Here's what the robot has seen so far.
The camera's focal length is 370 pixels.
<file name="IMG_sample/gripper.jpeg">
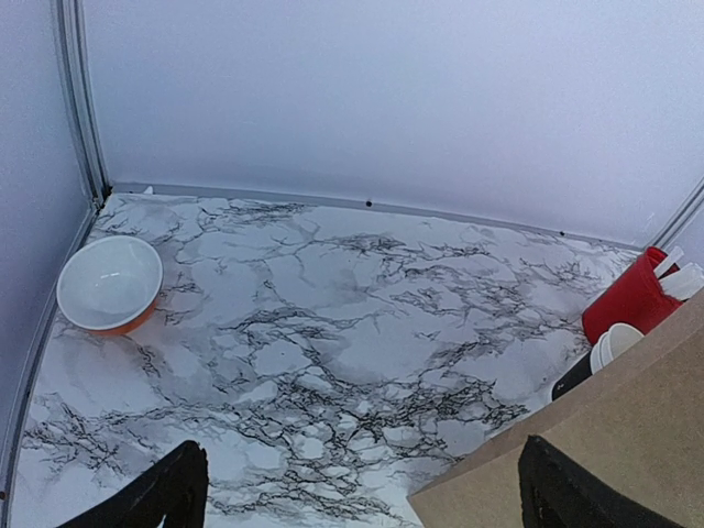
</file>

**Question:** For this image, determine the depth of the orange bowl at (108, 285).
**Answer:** 34 centimetres

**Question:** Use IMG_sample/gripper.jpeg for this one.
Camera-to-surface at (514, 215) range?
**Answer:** 64 centimetres

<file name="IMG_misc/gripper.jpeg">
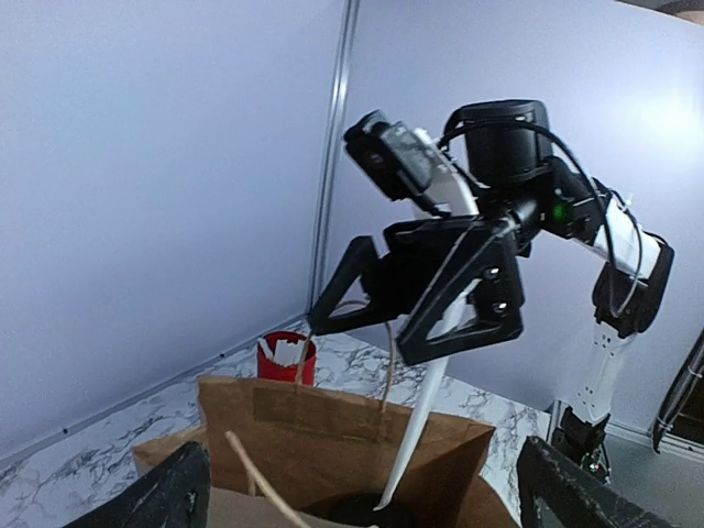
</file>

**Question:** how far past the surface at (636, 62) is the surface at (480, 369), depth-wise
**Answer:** 35 centimetres

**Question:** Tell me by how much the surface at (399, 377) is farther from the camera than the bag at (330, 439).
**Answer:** 52 centimetres

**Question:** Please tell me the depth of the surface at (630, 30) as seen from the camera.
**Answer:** 51 centimetres

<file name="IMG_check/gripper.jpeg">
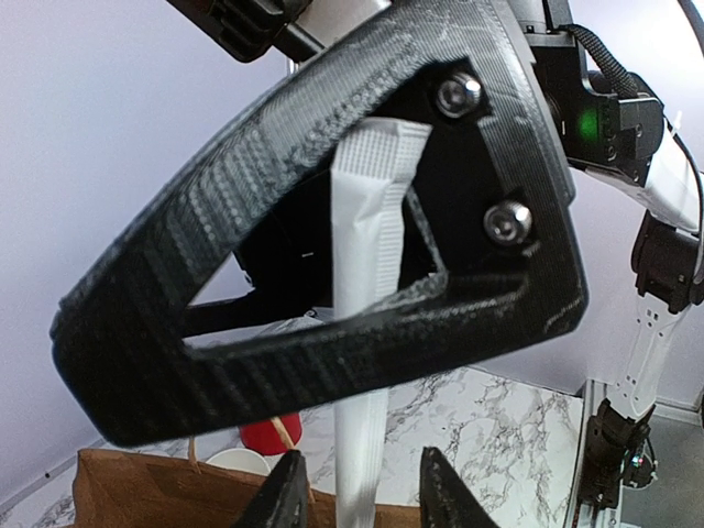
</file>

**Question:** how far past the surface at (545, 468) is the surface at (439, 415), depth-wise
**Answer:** 13 centimetres

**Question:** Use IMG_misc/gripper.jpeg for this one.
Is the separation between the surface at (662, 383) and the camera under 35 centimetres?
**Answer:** nope

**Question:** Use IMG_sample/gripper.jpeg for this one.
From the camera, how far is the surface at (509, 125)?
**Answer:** 50 centimetres

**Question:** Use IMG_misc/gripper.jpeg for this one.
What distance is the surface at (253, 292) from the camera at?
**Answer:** 88 centimetres

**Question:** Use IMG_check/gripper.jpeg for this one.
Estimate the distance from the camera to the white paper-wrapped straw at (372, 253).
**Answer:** 5 centimetres

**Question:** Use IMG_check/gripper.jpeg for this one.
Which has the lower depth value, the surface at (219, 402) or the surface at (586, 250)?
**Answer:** the surface at (219, 402)

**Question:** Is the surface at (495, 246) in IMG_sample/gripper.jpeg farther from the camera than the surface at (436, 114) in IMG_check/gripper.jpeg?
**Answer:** yep

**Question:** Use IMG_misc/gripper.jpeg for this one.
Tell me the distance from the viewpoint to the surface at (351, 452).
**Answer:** 32 centimetres

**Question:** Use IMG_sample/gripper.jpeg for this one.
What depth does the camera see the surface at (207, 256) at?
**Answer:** 43 centimetres

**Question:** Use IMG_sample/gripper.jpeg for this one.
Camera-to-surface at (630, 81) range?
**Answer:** 43 centimetres

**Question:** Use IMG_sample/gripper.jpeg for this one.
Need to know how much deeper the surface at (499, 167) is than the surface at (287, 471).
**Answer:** 26 centimetres

